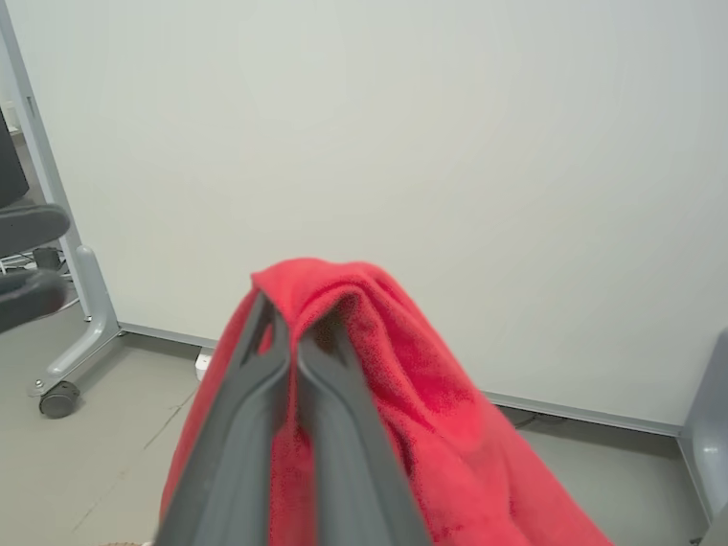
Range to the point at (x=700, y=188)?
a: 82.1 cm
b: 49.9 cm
b
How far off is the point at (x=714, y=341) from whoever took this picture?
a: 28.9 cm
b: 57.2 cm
b
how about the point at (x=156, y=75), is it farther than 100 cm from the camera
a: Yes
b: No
b
